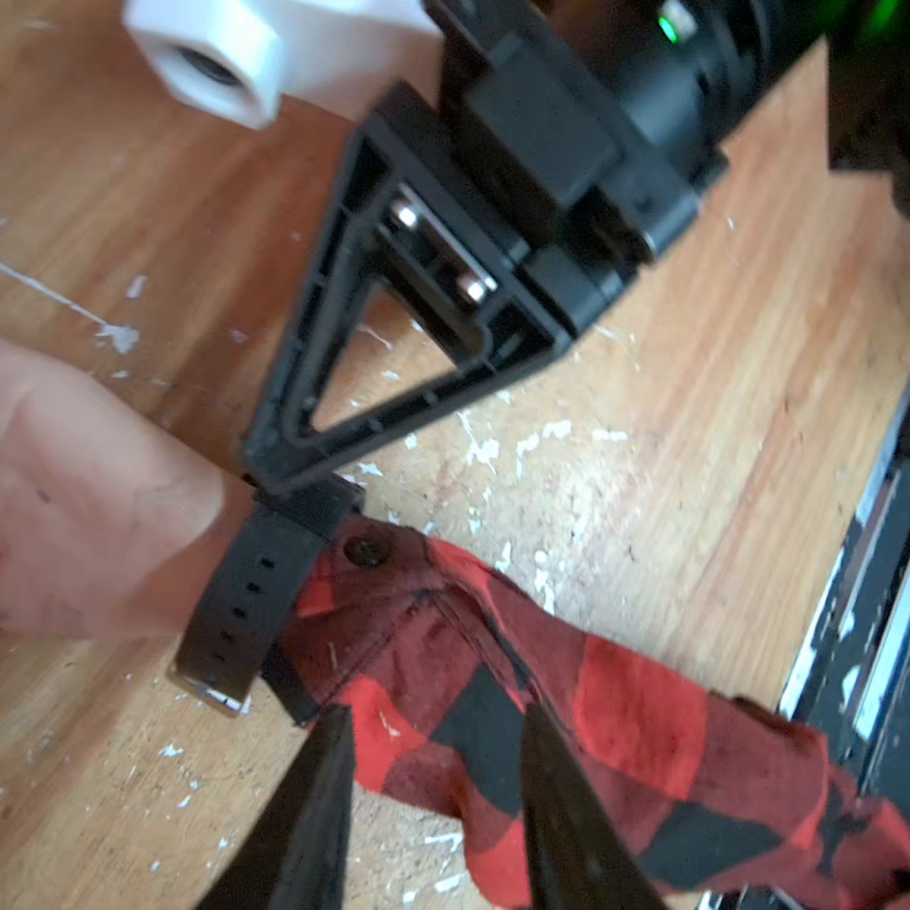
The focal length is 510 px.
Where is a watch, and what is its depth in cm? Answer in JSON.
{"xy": [245, 608], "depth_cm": 13.6}
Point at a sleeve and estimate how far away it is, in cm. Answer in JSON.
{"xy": [417, 639], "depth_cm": 14.2}
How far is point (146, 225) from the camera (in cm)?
21.3
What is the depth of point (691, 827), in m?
0.154
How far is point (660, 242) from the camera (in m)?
0.103
